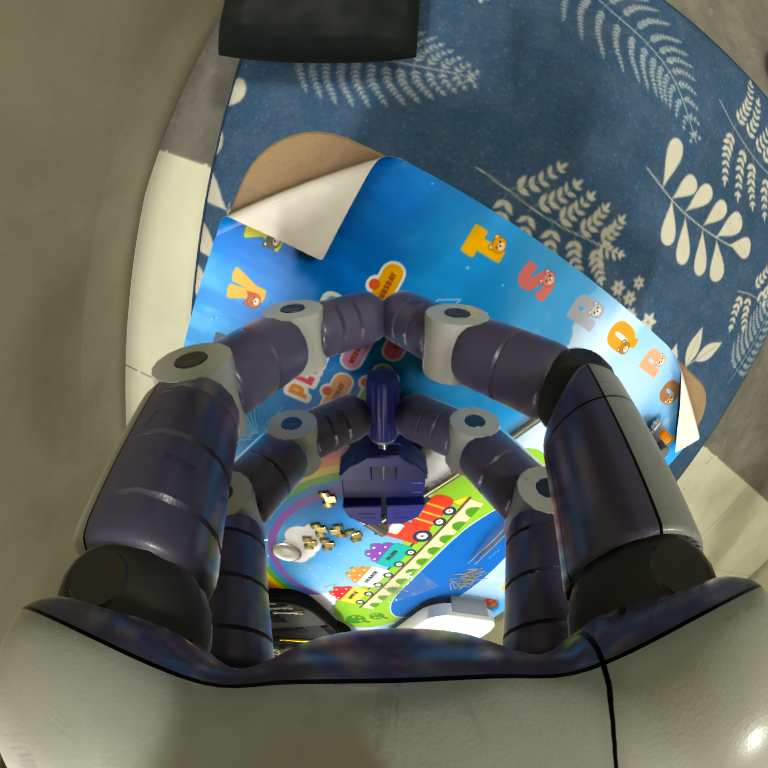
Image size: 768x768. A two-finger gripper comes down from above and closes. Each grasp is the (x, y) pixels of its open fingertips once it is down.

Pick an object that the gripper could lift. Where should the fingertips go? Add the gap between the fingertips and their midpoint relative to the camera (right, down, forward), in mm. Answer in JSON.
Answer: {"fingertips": [[293, 165], [332, 272]], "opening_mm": 61, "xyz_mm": [-36, -85, 184]}

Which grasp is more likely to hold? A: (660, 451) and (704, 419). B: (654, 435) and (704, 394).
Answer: A

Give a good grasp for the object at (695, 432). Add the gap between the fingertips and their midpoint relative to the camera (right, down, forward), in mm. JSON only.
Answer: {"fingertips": [[665, 421], [695, 400]], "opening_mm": 34, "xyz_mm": [245, 22, 253]}

